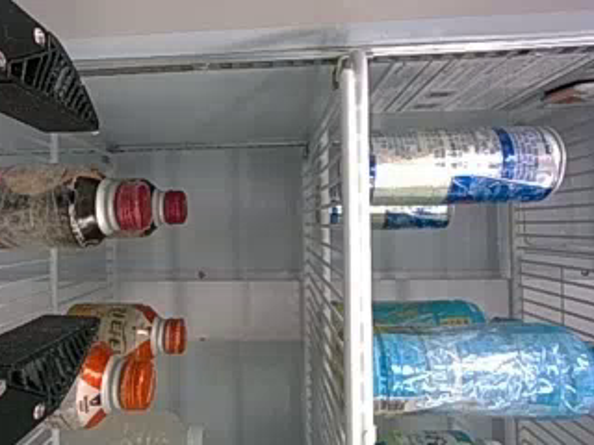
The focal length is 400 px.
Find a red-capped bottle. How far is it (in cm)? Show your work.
Location: (41, 204)
Opposite edges: (59, 165), (59, 245)
Size in pixels = 245 - 165 = 80 px
Actual size ≈ 5.9 cm
Distance from the camera = focal length · actual size / size in pixels = 400 · 5.9 / 80 = 29.5 cm
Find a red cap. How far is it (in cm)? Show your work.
Location: (132, 199)
Opposite edges: (133, 182), (133, 228)
Size in pixels = 228 - 182 = 46 px
Actual size ≈ 3.5 cm
Distance from the camera = focal length · actual size / size in pixels = 400 · 3.5 / 46 = 30.4 cm
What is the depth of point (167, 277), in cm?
59.6
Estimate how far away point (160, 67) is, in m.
0.28
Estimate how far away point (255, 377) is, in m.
0.58
